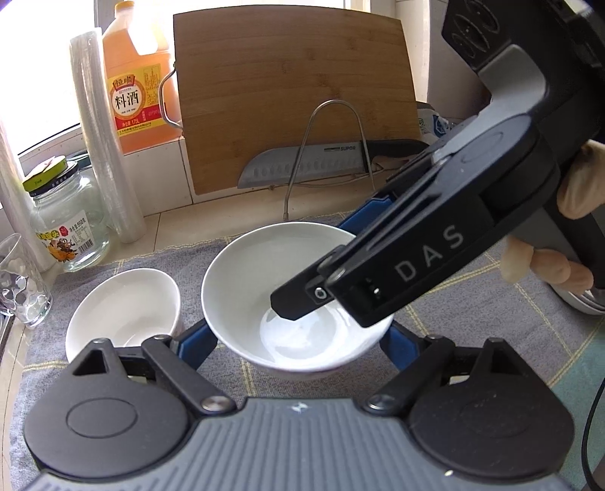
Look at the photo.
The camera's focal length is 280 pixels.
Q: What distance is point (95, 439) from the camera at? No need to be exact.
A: 4 cm
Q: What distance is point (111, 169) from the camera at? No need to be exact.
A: 28 cm
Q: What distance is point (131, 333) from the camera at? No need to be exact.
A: 21 cm
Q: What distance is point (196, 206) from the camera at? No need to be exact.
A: 40 cm
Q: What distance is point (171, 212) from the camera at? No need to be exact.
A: 39 cm
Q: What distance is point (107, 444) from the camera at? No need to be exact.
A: 4 cm
